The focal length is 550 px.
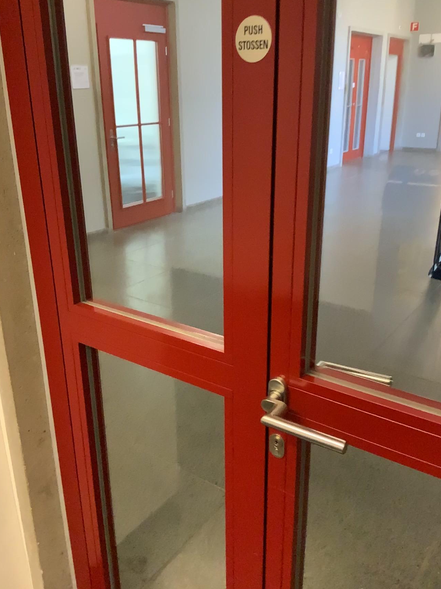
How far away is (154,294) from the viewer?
1869mm

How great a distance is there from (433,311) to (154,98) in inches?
114

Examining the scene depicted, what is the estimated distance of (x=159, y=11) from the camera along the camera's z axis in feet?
5.35

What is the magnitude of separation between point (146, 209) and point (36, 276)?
1.95 feet

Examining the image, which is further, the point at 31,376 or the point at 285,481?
the point at 31,376

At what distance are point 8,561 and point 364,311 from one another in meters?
2.94

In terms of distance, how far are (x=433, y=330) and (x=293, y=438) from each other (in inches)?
117

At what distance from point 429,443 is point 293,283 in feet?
0.99

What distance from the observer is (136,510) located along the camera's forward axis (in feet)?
6.72

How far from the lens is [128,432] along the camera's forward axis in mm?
1874

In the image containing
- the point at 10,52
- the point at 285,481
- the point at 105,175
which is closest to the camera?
the point at 285,481

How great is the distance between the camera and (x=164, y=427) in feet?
7.05

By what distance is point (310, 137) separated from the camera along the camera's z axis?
2.49 feet

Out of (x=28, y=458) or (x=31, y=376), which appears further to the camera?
(x=28, y=458)

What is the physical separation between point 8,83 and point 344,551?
5.93 ft

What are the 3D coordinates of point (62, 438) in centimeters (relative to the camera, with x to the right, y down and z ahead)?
(-40, 36, 139)

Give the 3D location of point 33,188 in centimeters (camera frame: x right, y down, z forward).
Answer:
(-40, -23, 116)

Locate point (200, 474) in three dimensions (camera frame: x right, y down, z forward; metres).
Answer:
(-0.09, 0.77, 2.35)

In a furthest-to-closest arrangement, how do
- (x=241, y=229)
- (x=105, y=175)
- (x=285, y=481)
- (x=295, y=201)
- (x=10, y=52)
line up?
(x=105, y=175), (x=10, y=52), (x=285, y=481), (x=241, y=229), (x=295, y=201)

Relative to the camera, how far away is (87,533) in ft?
4.90

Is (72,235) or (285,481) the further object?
(72,235)

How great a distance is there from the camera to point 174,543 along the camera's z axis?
1992mm

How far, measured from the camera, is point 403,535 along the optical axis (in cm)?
202
